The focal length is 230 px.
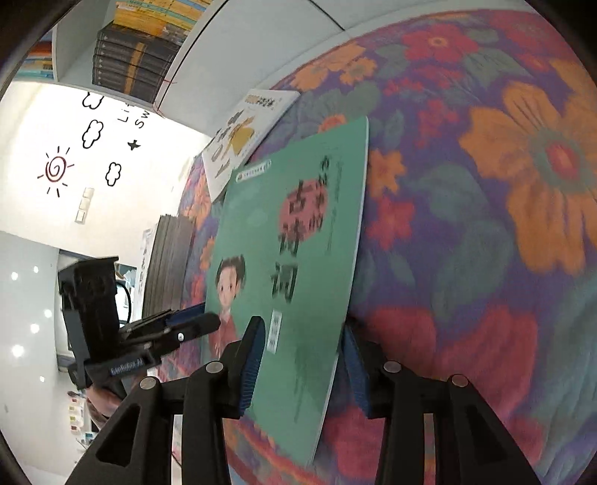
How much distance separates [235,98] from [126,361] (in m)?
0.532

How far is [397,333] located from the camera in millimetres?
91

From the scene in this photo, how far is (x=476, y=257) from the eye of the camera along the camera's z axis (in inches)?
2.84

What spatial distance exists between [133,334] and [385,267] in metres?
0.244

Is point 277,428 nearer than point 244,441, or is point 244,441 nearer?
point 277,428

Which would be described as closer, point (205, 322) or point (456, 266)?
point (456, 266)

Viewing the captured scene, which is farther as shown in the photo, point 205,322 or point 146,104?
point 146,104

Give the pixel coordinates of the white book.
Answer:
[242, 138]

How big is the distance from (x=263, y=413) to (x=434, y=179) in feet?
0.583

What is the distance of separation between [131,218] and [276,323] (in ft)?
5.425

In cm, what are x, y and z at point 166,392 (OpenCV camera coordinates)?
(-4.7, 4.6, 6.1)

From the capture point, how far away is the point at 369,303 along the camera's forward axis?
104mm

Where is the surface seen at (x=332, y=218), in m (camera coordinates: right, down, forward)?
(0.018, -0.026, 0.131)

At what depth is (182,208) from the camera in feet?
1.321

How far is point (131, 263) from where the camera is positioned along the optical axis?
129.6cm

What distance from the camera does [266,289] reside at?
158 millimetres

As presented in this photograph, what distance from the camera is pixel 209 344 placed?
206 millimetres

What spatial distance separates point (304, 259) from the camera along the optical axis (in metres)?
0.139
